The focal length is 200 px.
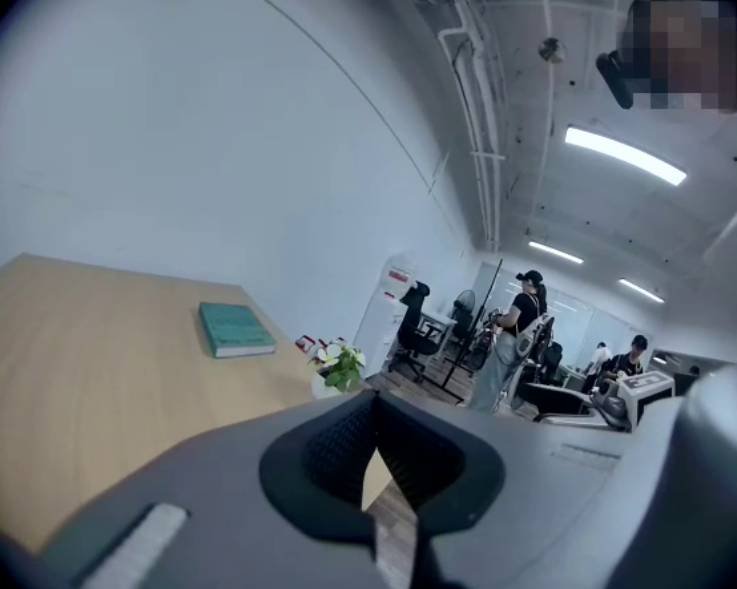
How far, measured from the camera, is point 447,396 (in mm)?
2052

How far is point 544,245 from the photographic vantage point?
3.03 m

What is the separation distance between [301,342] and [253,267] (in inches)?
19.19

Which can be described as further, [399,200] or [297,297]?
[399,200]

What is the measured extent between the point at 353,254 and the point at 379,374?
4.312 ft

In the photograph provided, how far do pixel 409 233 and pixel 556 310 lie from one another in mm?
3894

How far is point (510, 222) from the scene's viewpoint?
385.0 cm

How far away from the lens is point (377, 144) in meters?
1.20

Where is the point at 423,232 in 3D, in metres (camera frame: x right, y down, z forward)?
(0.626, -0.713, 2.190)

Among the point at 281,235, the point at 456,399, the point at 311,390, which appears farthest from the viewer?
the point at 456,399

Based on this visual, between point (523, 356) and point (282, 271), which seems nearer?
point (282, 271)

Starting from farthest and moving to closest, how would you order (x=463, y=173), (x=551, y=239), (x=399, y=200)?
(x=551, y=239) → (x=463, y=173) → (x=399, y=200)

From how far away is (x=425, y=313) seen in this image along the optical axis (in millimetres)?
2731

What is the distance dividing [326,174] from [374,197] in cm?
46.1

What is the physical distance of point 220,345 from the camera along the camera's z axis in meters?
0.38

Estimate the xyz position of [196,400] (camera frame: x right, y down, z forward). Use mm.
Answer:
(-292, 179, 255)

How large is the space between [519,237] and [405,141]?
3.85 metres

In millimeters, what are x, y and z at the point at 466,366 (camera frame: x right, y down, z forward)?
(1800, 1325, 3373)

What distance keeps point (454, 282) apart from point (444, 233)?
1.61m

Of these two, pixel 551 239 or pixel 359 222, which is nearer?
pixel 359 222

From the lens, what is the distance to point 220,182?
0.67m

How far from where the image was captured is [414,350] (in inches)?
88.68

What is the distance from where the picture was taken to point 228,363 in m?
0.38
